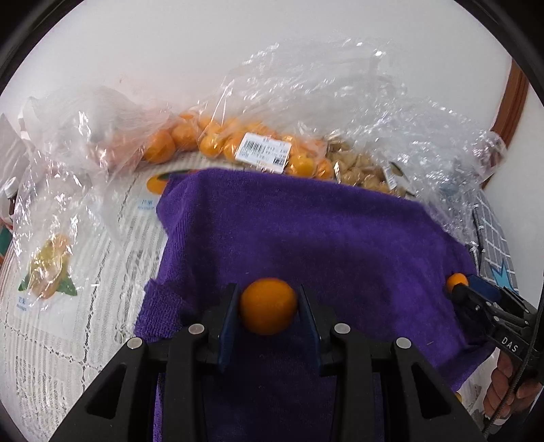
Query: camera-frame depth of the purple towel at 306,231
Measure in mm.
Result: About 186 mm
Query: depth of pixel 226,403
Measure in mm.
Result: About 90 mm
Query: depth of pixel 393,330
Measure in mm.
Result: About 139 mm
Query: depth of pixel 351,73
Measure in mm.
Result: About 206 mm
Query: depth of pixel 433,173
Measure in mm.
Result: About 223 mm
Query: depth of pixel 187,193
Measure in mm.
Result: About 146 mm
